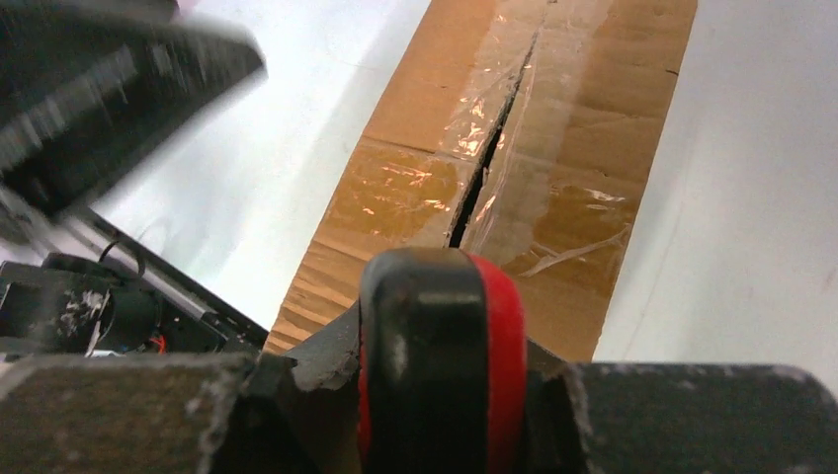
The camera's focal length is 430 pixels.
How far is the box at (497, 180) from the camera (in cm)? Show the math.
True span ≈ 13.7 cm
Endpoints: (361, 138), (632, 222)
Apparent span = √((632 - 361)² + (222 - 138)²) = 284 px
Depth = focal length · true span / apparent span = 430 · 13.7 / 284 = 20.7 cm
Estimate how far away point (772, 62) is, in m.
0.393
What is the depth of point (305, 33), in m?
0.537
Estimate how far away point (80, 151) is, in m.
0.115
